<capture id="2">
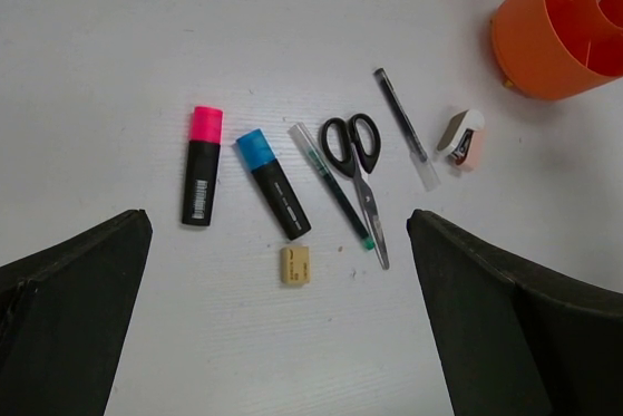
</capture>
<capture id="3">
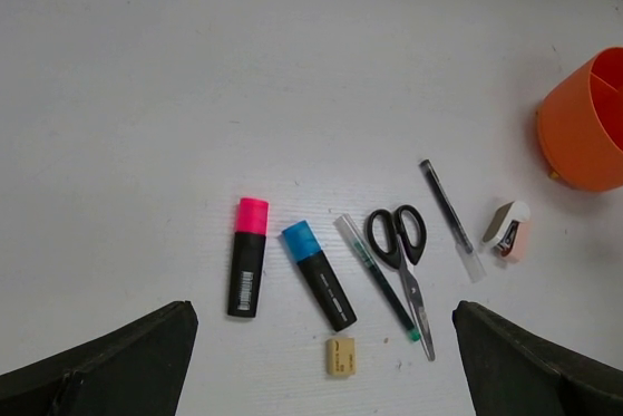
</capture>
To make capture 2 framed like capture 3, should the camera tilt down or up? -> up
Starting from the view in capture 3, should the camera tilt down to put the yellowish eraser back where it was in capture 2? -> yes
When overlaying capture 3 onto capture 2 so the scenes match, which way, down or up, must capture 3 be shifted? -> up
